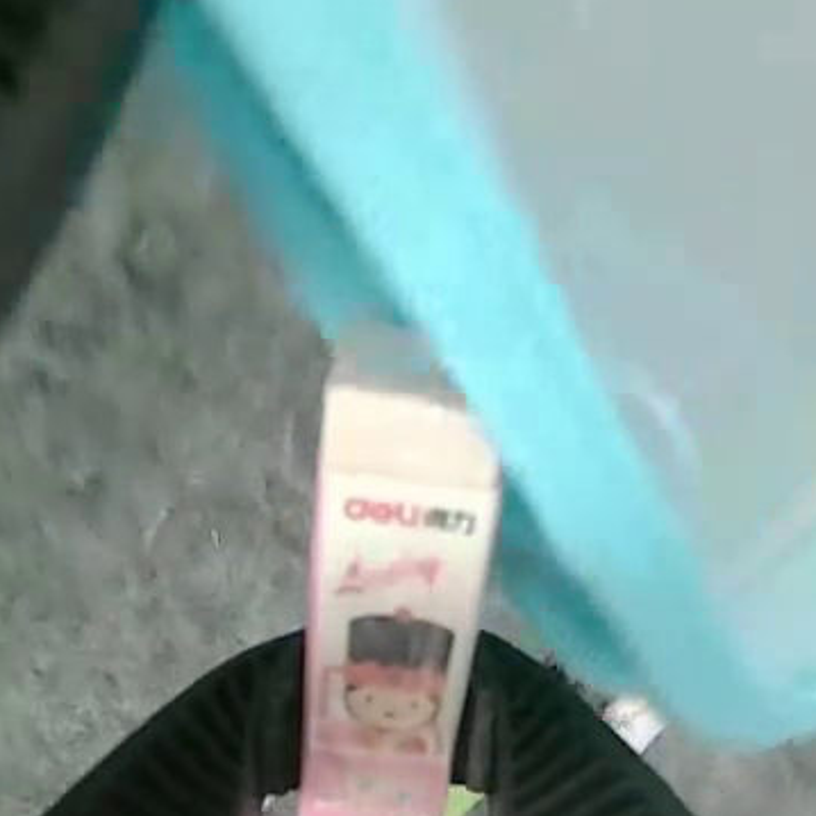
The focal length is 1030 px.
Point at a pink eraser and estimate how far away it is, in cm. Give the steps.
Location: (396, 605)
Edges: (310, 604), (478, 618)
Apparent size = √((478 − 310)² + (618 − 604)²) = 169 px
Physical size ≈ 1.8 cm
Distance from the camera = focal length × physical size / apparent size = 1030 × 1.8 / 169 = 11.0 cm
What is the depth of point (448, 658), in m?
0.115
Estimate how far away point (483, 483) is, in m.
0.103
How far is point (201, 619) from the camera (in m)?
0.226
